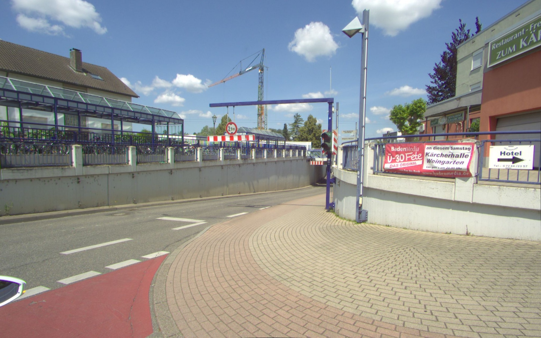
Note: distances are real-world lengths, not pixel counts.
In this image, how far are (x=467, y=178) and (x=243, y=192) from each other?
19362 millimetres

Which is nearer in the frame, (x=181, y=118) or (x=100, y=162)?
(x=100, y=162)

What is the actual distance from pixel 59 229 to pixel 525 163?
36.4ft

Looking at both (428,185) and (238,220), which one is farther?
(238,220)

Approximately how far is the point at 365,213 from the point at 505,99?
827 cm

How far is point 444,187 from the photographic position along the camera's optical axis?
5.65 metres

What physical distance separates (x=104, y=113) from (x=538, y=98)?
21.2 metres

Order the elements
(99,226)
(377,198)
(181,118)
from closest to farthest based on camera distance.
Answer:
(377,198)
(99,226)
(181,118)

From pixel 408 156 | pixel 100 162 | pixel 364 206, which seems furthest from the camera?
pixel 100 162

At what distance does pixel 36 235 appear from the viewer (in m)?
6.96

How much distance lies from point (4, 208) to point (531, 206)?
45.2 feet

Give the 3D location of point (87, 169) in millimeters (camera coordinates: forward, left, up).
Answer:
(11322, 7488, 160)

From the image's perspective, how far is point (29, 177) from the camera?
374 inches

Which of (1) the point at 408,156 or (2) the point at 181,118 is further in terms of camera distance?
(2) the point at 181,118

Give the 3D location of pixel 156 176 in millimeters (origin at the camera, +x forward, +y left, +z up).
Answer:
(14776, 6113, -102)

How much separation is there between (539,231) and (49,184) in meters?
13.9

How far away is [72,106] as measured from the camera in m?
13.1

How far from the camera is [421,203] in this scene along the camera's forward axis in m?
6.16

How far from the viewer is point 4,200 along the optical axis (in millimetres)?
8985

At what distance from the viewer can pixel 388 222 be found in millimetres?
6923

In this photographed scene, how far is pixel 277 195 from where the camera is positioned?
2529 centimetres

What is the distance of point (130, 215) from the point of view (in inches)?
424

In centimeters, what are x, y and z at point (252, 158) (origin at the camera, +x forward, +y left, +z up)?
(2492, 166, 138)
